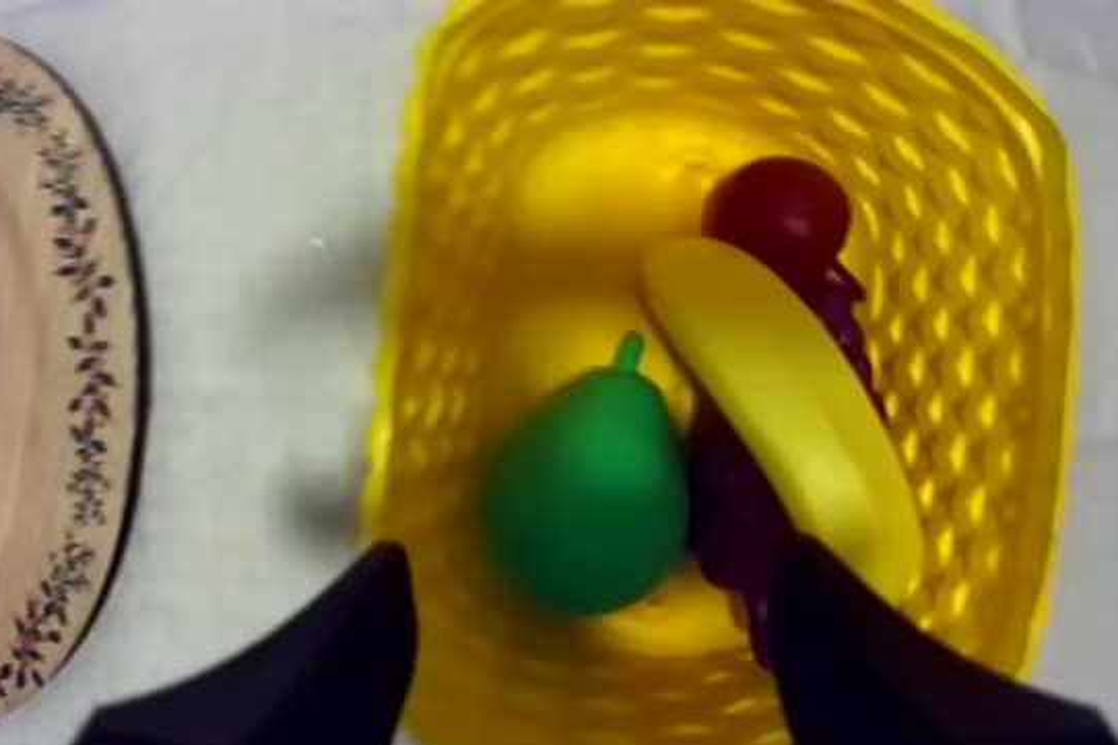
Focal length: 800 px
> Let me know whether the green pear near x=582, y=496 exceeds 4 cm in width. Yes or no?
yes
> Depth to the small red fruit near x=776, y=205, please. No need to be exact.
roughly 0.24 m
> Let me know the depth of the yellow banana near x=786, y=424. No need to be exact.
roughly 0.20 m
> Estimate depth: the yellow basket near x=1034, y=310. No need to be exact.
roughly 0.21 m
